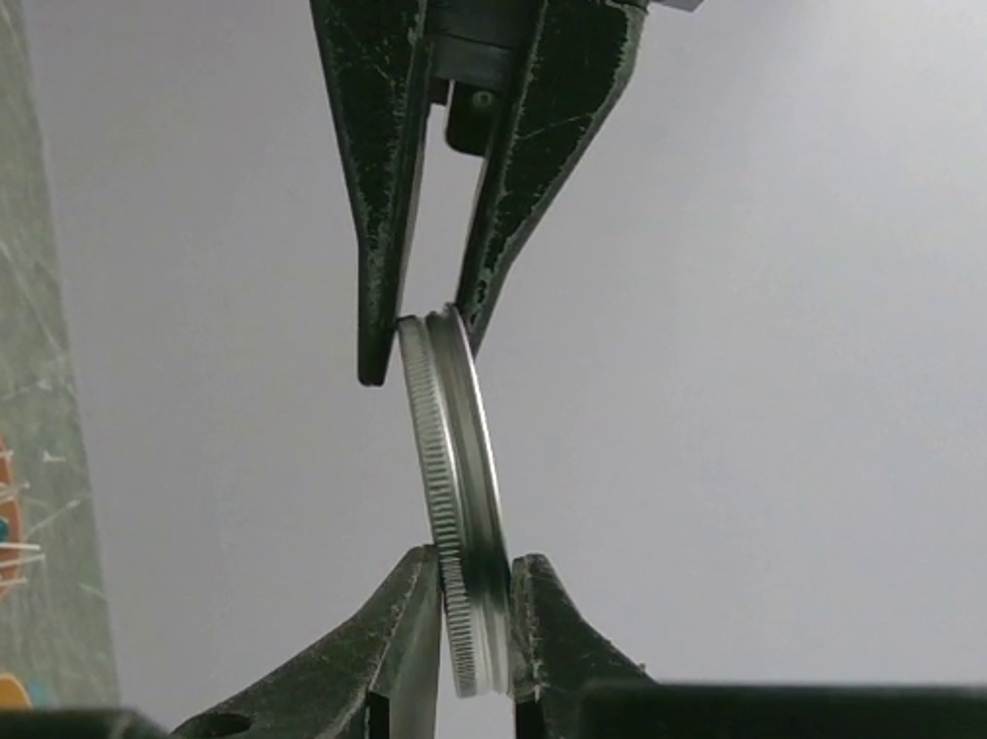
- Find the depth of the round silver metal lid located at (444, 393). Answer in metres. Round it.
- 0.15 metres
- In this image, is the round silver metal lid located at (444, 393) narrower than 0.025 metres?
- Yes
- How long is it, the round silver metal lid located at (444, 393) in metres? Round it.
- 0.07 metres
